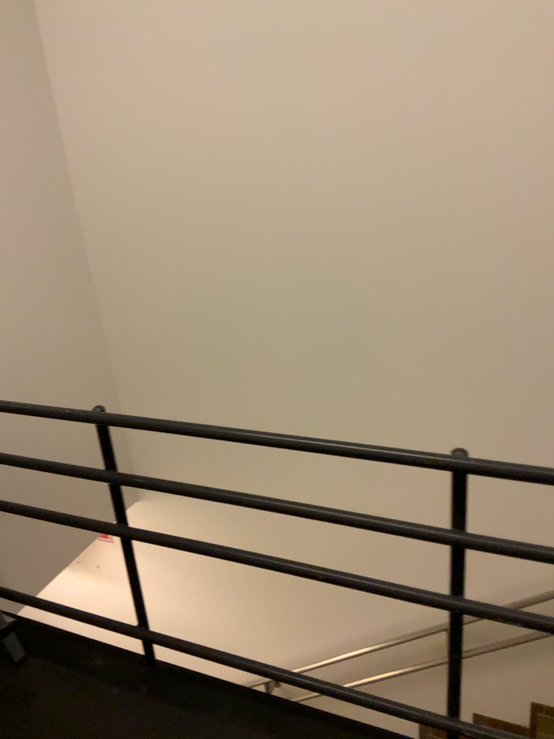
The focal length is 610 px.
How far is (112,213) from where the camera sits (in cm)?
286

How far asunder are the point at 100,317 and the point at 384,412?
1.49 meters

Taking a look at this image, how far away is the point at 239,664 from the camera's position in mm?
1938

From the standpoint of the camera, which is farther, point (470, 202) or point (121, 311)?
point (121, 311)

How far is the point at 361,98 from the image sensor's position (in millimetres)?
2223

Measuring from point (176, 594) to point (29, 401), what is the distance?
1731mm

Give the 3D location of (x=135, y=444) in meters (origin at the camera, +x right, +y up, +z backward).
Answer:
(-0.66, -0.39, -2.87)

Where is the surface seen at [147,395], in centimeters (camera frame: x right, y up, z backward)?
(-67, -18, -319)

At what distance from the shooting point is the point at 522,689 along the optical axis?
9.42 feet

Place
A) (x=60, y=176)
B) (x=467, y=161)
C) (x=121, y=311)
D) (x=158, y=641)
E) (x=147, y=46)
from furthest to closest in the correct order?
(x=121, y=311), (x=60, y=176), (x=147, y=46), (x=467, y=161), (x=158, y=641)

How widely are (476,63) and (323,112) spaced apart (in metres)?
0.56

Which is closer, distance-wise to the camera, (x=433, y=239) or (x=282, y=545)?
(x=433, y=239)

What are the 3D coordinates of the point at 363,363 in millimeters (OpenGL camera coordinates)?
(377, -10, -2621)

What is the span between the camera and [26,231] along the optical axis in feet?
8.57

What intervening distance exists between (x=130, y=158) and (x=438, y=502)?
2.07m

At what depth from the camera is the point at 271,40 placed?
2.28 m

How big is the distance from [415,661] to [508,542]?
2.16m

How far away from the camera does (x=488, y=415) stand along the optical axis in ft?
8.13

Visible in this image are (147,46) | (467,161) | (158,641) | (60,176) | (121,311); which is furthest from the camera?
(121,311)

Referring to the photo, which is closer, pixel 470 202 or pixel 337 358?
pixel 470 202

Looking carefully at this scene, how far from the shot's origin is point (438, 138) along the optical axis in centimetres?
216

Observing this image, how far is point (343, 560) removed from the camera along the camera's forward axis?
2.98 m

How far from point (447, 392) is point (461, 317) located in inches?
13.0
